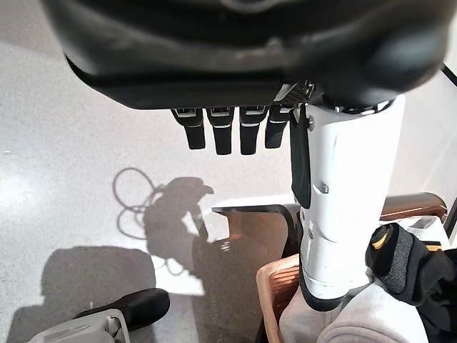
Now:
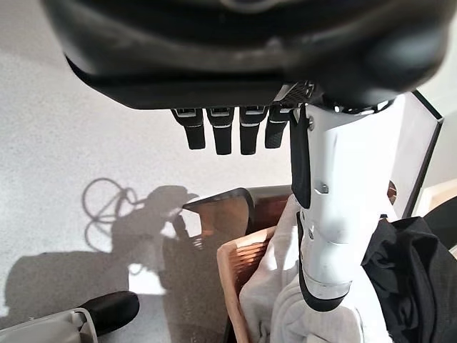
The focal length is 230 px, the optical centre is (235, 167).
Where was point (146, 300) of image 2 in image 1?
[176, 298]
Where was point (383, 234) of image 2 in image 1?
[439, 269]
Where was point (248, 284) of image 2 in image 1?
[288, 309]
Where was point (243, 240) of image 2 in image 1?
[283, 263]
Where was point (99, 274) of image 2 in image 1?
[133, 271]
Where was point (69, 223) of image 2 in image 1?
[107, 221]
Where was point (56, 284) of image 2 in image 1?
[94, 278]
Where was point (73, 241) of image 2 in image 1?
[111, 238]
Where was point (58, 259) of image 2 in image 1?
[97, 255]
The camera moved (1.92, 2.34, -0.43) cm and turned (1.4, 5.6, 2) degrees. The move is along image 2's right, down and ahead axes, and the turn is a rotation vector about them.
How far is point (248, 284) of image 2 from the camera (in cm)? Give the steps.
In image 1: (288, 309)
Lens distortion: small
Corrected for the turn = (288, 309) rotated by (-1.4, -5.6, -2) degrees = (270, 313)
Parallax in y = 313 − 284 = 29 px
Pixels from centre = 313 − 167 = 146 px
Depth = (focal length × move down − pixels from centre × move ahead) ÷ parallax = (230 × 2.34 − 146 × (-0.43)) ÷ 29 = (538.2 − (-62.78)) ÷ 29 = 600.98 ÷ 29 = 20.7 cm
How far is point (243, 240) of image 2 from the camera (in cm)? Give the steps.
In image 1: (283, 263)
Lens distortion: small
Corrected for the turn = (283, 263) rotated by (-1.4, -5.6, -2) degrees = (264, 267)
Parallax in y = 267 − 240 = 27 px
Pixels from centre = 267 − 167 = 100 px
Depth = (focal length × move down − pixels from centre × move ahead) ÷ parallax = (230 × 2.34 − 100 × (-0.43)) ÷ 27 = (538.2 − (-43)) ÷ 27 = 581.2 ÷ 27 = 21.5 cm
